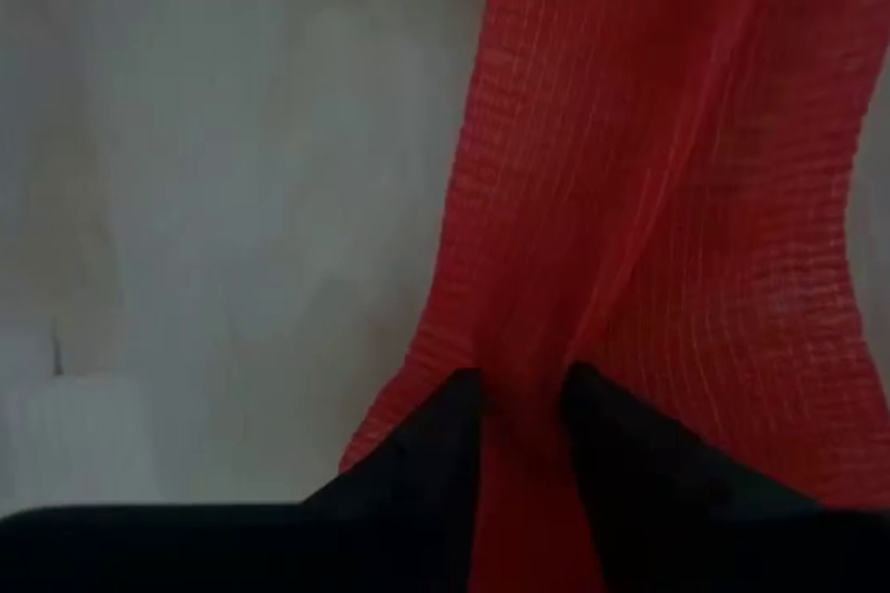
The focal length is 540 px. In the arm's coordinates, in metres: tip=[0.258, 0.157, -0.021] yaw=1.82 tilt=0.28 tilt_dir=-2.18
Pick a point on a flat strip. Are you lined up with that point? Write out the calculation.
Flat strip: at (524, 355)
Spot straight below the gripper: (525, 388)
Offset right in the image: about 0.000 m
Offset up in the image: about 0.007 m
Image right, in the arm's axes = (cos(yaw), sin(yaw)) = (cos(1.82), sin(1.82)) = (-0.247, 0.969)
Image up, in the arm's axes = (-sin(yaw), cos(yaw)) = (-0.969, -0.247)
Move = offset right * image right + offset up * image up = 0.000 * (-0.247, 0.969) + 0.007 * (-0.969, -0.247) = (-0.007, -0.002) m
Goal = tip + move = (0.258, 0.157) + (-0.007, -0.002) = (0.251, 0.155) m
Distance to move = sqrt((-0.007)^2 + (-0.002)^2) = 0.007 m
Lined up (within 0.02 m)? 0.007 < 0.02, so yes
